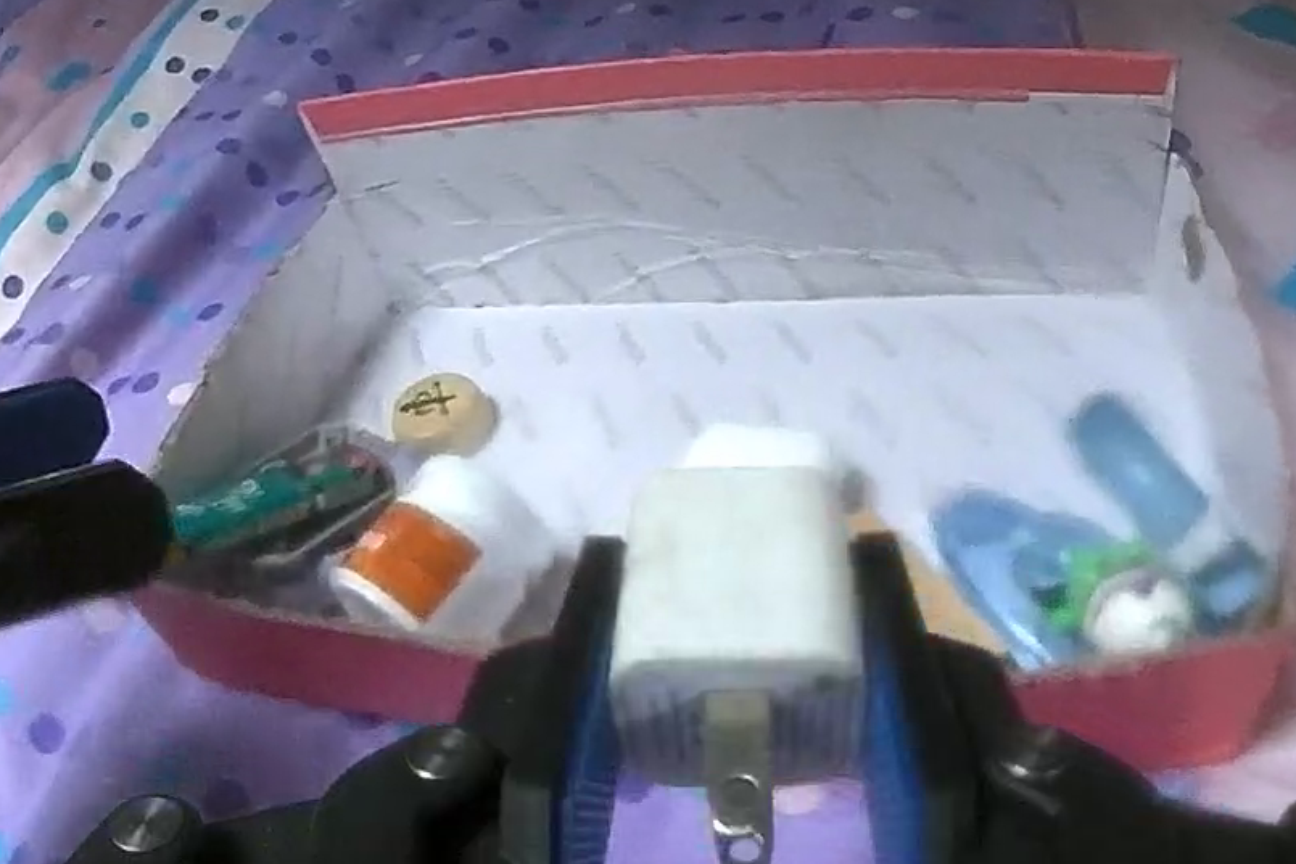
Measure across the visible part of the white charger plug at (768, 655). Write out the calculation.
Actual size ≈ 2.6 cm
Endpoints: (609, 655), (865, 655)
Size in the image = 865 - 609 = 256 px
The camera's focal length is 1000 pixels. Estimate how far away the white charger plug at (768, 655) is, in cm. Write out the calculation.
Depth = focal length · actual size / size in the image = 1000 · 2.6 / 256 = 10.2 cm
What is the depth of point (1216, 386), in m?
0.24
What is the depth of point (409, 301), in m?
0.36
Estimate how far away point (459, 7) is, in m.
0.54
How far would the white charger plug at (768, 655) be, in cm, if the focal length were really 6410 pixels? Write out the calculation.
Depth = focal length · actual size / size in the image = 6410 · 2.6 / 256 = 65.1 cm
